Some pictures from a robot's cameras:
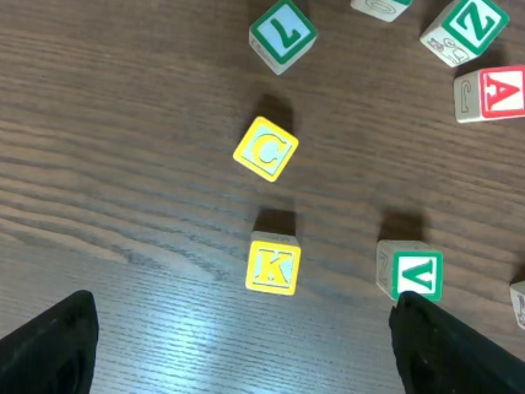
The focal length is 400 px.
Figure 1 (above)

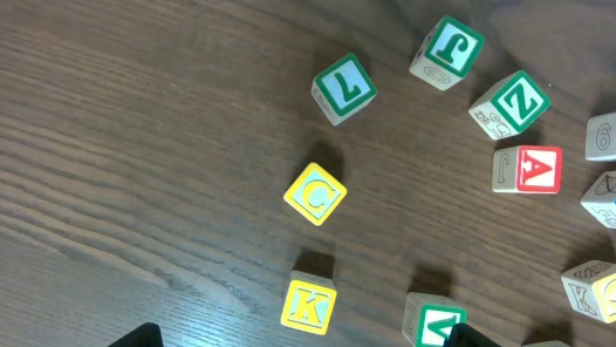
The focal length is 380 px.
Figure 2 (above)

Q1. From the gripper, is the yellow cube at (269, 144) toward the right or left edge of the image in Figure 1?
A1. Right

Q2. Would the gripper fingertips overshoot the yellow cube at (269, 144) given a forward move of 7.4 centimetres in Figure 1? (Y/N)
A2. N

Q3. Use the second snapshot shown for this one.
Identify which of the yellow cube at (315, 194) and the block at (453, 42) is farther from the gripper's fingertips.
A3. The block

